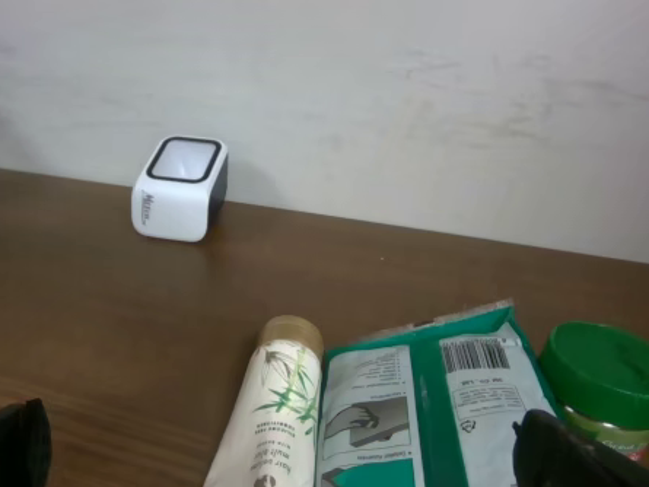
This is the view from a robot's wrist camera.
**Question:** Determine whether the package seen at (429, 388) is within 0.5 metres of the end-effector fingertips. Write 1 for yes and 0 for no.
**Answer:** 1

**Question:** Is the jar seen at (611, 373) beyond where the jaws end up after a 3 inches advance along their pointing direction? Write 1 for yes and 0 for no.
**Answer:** 1

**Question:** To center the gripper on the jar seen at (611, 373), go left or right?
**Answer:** right

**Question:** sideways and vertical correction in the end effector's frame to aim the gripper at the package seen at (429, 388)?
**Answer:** right 0.096 metres, down 0.120 metres

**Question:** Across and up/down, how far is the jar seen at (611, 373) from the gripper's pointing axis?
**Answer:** right 0.185 metres, down 0.091 metres

